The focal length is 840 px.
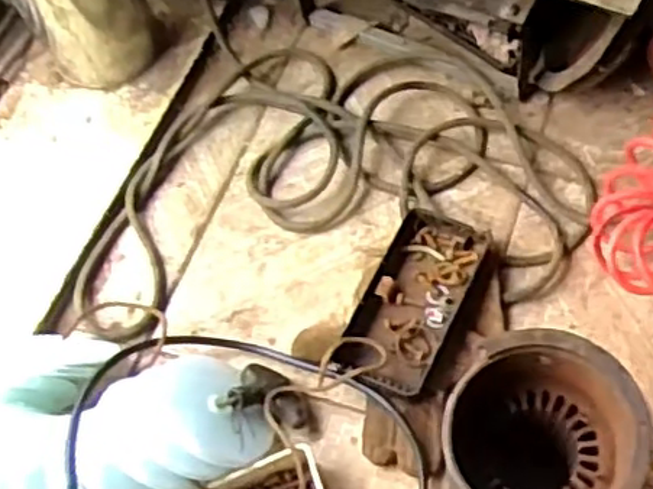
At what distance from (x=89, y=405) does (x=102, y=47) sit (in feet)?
1.365

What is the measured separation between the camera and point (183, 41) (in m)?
1.012

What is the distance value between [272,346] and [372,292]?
110 mm

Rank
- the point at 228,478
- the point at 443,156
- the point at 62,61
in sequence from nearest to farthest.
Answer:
the point at 228,478 → the point at 443,156 → the point at 62,61

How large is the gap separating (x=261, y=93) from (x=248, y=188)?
0.416 feet

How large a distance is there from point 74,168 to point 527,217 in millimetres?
488

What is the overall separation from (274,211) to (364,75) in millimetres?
201

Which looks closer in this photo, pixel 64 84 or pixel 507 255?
pixel 507 255

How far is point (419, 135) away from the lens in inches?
36.04

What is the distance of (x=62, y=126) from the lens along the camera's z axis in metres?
0.983

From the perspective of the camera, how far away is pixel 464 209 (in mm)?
866

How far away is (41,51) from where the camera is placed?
101.8 centimetres

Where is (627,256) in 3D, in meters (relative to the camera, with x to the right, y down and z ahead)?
(0.266, 0.011, 0.718)

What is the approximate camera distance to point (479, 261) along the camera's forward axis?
2.638 feet

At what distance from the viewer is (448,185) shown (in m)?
0.881

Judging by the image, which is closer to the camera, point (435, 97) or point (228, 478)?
point (228, 478)

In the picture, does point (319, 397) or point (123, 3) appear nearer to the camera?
point (319, 397)

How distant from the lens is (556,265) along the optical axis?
0.808m

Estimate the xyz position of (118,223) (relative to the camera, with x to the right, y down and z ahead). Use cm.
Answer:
(-21.0, -2.1, 90.8)

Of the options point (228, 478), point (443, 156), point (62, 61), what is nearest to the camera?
point (228, 478)

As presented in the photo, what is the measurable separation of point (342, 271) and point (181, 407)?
0.214m

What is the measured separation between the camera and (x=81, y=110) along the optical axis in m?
0.984

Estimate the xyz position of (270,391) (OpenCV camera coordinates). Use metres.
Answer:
(-0.049, 0.132, 0.769)
